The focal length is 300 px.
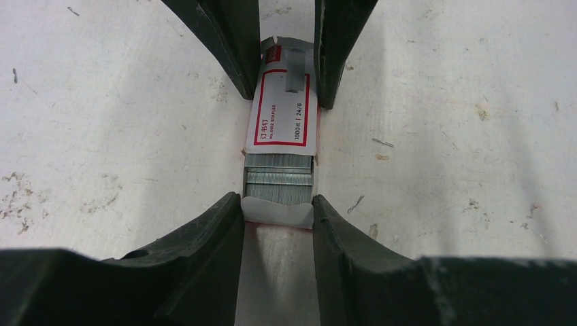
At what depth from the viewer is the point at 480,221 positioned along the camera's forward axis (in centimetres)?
14.7

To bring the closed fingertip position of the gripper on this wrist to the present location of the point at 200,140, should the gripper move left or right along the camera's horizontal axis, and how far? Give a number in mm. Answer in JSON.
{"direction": "left", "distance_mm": 45}

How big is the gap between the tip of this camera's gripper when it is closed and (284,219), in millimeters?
13

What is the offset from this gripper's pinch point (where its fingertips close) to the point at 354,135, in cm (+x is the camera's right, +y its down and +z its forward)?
(4.4, -3.5, 1.7)

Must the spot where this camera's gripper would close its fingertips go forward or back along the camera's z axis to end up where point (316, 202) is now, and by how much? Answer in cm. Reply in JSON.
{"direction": "back", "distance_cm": 2.2}

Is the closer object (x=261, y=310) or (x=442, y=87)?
(x=261, y=310)

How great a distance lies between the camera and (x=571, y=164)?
0.15m

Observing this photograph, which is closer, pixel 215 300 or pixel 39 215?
pixel 215 300

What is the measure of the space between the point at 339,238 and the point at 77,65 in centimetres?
20.7

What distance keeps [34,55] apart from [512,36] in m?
0.32

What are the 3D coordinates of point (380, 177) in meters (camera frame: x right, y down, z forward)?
(0.050, 0.006, 0.158)

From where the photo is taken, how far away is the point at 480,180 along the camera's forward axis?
0.507ft

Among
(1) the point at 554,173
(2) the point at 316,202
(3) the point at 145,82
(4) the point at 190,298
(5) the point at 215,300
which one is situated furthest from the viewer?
(3) the point at 145,82

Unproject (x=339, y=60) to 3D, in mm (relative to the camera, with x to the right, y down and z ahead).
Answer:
(22, -45, 123)

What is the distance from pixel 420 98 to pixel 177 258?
0.16 meters

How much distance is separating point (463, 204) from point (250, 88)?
0.413 ft

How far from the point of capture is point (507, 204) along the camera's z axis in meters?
0.15

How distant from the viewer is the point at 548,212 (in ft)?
0.48

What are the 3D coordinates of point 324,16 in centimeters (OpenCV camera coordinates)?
(1.3, -5.4, 10.5)

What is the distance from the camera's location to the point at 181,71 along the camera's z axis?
0.19 m

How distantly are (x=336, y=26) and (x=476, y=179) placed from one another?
4.39 inches

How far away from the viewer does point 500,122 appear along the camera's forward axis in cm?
16.6

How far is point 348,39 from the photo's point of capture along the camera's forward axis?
0.11 meters

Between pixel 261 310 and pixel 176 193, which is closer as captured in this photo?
pixel 261 310

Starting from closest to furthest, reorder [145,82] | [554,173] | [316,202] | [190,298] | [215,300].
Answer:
[190,298], [215,300], [316,202], [554,173], [145,82]

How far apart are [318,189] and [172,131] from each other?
9.2 cm

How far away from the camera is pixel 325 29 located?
0.11 m
